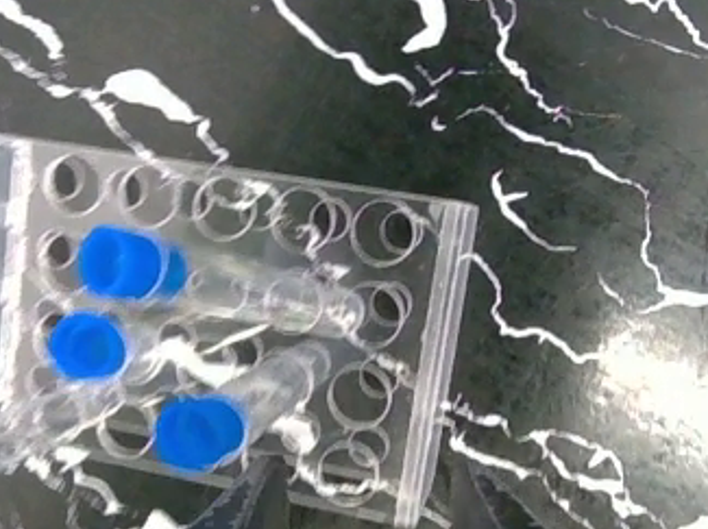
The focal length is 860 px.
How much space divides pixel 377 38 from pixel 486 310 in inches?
2.95

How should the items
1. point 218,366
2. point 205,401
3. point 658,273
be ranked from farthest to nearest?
1. point 218,366
2. point 658,273
3. point 205,401

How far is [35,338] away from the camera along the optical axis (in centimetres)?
24.5

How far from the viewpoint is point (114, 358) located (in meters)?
0.151

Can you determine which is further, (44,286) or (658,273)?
(44,286)

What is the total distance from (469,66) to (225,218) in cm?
7.5

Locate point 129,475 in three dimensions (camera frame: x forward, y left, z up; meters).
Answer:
(0.244, 0.065, -0.061)

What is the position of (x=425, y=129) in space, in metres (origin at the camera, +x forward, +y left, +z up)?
(0.223, -0.018, 0.034)

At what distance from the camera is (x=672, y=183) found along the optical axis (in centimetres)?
21.1

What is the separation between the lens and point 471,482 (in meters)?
0.128

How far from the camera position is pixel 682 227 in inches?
8.30

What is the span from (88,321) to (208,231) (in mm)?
88

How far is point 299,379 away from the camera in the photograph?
0.197m

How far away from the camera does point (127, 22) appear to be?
0.786 feet

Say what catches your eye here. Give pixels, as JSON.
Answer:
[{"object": "clear plastic tube rack", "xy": [325, 305]}]

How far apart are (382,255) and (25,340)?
105 mm

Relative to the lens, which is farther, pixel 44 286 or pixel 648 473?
pixel 44 286

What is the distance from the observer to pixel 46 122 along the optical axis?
24.6 cm
